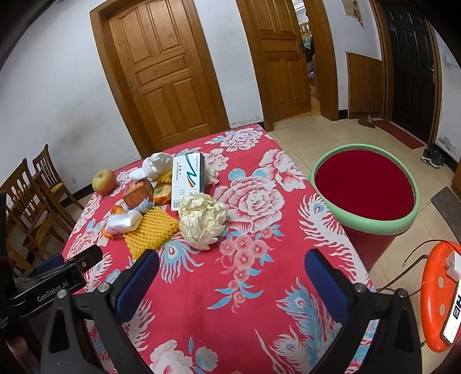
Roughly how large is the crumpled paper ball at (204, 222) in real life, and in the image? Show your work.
Real size ≈ 6.2 cm
Endpoints: (178, 209), (222, 232)
Size in the image = √((222 - 178)² + (232 - 209)²) = 50 px
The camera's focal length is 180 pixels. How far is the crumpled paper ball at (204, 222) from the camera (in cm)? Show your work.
Distance = focal length · real size / size in the image = 180 · 6.2 / 50 = 22.3 cm
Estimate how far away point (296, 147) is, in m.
1.399
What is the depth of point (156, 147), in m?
1.847
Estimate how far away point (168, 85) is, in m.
1.427
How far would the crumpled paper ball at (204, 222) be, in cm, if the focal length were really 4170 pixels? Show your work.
Distance = focal length · real size / size in the image = 4170 · 6.2 / 50 = 517.1 cm
